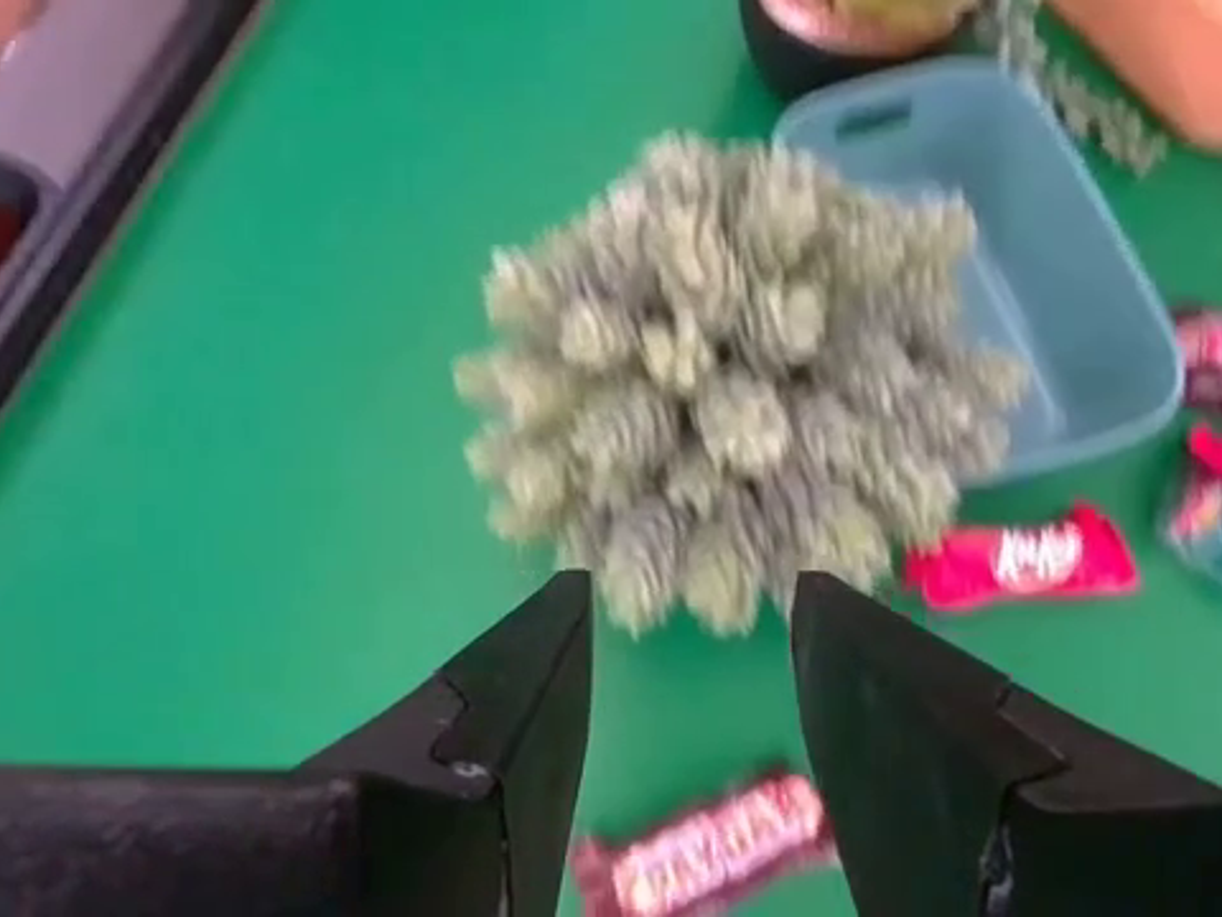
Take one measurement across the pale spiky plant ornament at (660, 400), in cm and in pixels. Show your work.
Actual size ≈ 13.9 cm
Edge pixels: (475, 467), (954, 295)
Size in the image = sqrt((954 - 475)^2 + (467 - 295)^2) = 509 px
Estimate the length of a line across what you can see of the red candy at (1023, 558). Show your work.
Actual size ≈ 8.1 cm
Edge pixels: (903, 572), (1126, 547)
Size in the image = sqrt((1126 - 903)^2 + (572 - 547)^2) = 224 px
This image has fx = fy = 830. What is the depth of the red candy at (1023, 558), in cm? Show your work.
Distance from the camera = focal length * actual size / size in the image = 830 * 8.1 / 224 = 30.0 cm
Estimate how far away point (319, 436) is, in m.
0.341
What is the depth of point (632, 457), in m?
0.203
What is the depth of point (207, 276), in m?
0.370
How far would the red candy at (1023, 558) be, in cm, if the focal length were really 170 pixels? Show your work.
Distance from the camera = focal length * actual size / size in the image = 170 * 8.1 / 224 = 6.1 cm
